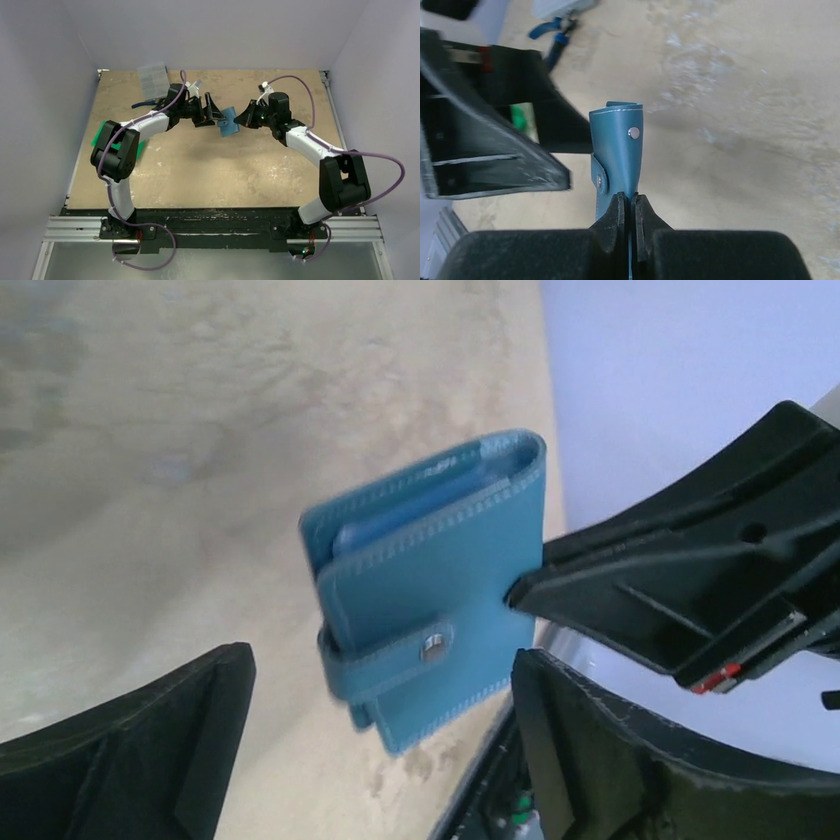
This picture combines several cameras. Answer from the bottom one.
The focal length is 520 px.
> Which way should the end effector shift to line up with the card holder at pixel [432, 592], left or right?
The card holder at pixel [432, 592]? right.
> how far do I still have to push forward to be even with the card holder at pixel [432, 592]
Close to 1.8 cm.
